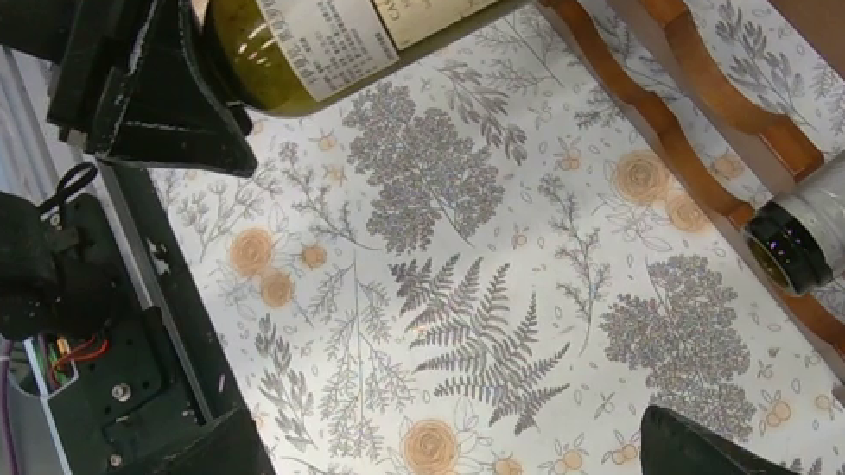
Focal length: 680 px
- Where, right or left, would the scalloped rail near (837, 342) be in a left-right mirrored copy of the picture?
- Left.
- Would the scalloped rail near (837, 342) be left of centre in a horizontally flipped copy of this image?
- Yes.
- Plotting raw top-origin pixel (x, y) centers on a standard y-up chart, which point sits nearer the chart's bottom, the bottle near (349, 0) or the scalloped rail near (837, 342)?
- The bottle.
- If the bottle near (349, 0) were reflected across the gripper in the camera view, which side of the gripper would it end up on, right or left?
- Right.
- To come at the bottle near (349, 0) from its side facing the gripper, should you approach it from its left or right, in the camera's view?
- Right.
